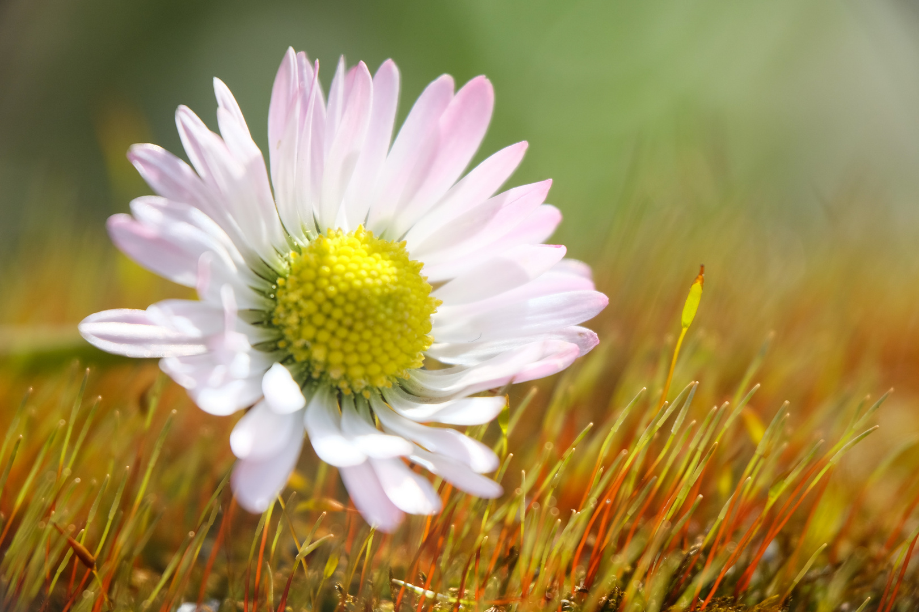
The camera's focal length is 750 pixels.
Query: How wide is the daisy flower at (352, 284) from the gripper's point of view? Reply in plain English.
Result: The daisy flower at (352, 284) has a width of 2.0 centimetres.
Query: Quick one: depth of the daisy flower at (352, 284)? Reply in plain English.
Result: The daisy flower at (352, 284) sits 3.2 centimetres from the camera.
